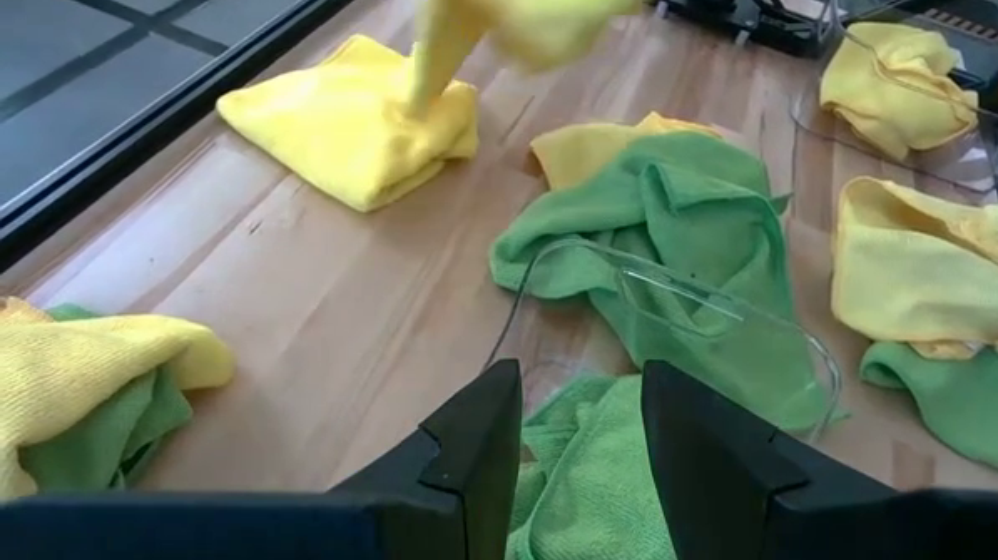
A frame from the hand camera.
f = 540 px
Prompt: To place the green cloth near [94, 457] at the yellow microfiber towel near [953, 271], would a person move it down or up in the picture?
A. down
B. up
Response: B

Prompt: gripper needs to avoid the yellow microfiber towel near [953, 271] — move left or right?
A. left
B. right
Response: A

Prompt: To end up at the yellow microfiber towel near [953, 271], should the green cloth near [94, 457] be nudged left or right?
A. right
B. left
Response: A

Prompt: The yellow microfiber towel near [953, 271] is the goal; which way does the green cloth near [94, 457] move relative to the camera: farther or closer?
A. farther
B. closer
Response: A

